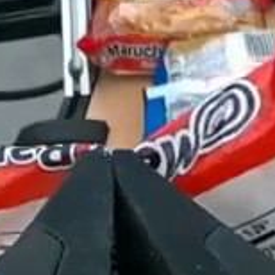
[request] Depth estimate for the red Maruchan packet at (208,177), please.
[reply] approximately 119 millimeters
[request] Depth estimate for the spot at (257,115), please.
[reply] approximately 123 millimeters
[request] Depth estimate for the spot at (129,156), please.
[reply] approximately 105 millimeters
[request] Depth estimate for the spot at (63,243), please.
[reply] approximately 71 millimeters
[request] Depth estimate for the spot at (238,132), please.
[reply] approximately 122 millimeters
